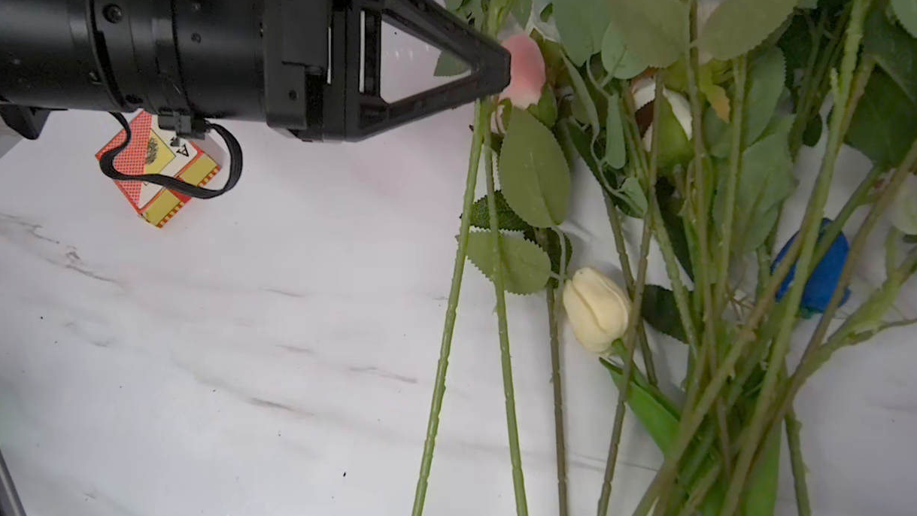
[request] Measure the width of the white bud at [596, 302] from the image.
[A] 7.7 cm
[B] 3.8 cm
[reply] B
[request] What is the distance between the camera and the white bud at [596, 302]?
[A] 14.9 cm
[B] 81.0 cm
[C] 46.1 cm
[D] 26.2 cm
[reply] D
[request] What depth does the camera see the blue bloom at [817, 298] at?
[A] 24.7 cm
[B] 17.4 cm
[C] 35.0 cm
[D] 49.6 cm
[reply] A
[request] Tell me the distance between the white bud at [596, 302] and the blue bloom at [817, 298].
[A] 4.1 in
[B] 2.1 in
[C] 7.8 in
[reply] A
